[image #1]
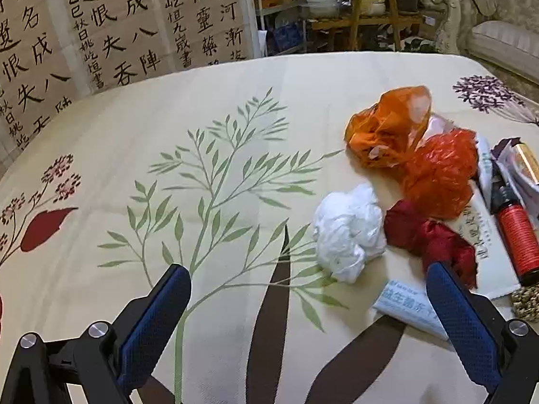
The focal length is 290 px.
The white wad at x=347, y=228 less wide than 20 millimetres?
No.

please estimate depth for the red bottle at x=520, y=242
Approximately 146 millimetres.

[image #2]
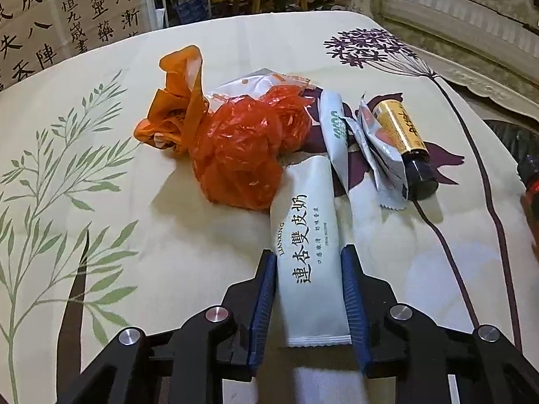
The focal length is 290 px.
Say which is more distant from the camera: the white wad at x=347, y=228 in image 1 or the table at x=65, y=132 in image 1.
The table.

